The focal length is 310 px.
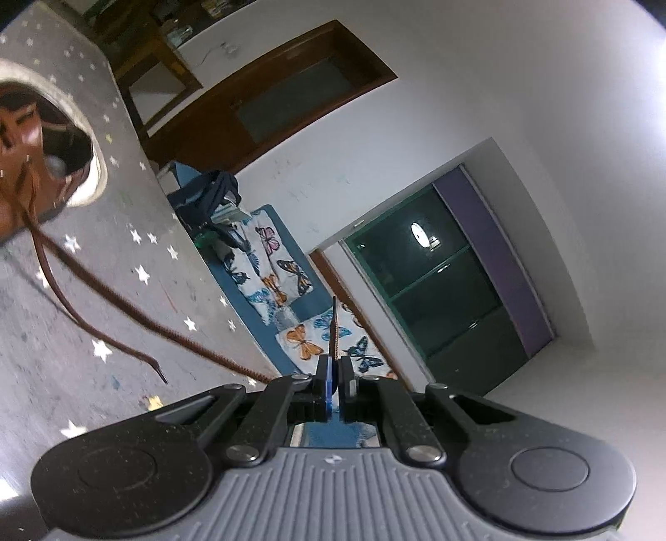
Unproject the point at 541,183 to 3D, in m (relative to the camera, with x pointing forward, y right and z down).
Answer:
(1.903, 1.615, -0.816)

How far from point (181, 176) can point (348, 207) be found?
1.12 meters

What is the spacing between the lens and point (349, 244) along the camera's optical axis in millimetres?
2597

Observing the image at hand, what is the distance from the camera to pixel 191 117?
6.787 ft

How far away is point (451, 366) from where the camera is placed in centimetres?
265.5

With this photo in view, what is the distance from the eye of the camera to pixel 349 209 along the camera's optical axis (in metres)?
2.00

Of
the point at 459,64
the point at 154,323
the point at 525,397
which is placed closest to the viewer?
the point at 154,323

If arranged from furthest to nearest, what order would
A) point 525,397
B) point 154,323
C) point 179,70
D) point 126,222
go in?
1. point 525,397
2. point 179,70
3. point 126,222
4. point 154,323

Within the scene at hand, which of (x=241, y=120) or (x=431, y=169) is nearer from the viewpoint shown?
(x=431, y=169)

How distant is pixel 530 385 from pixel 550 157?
1930 millimetres

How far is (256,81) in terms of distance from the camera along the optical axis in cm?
209.0

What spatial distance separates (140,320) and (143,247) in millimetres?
131

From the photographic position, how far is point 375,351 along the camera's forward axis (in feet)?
5.87

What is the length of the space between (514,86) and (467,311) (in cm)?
199.0

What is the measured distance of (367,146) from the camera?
1.96 metres

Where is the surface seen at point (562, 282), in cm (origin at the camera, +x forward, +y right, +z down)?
(207.4, 192.7, -5.0)

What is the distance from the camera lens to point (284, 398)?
0.08 meters

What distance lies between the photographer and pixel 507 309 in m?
2.59

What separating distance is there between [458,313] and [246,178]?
2.10 m

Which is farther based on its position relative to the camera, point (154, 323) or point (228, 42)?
point (228, 42)

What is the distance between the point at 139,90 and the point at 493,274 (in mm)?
3734

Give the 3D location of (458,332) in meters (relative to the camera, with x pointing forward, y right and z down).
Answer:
(2.650, 1.138, 0.402)

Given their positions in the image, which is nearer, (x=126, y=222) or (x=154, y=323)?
(x=154, y=323)
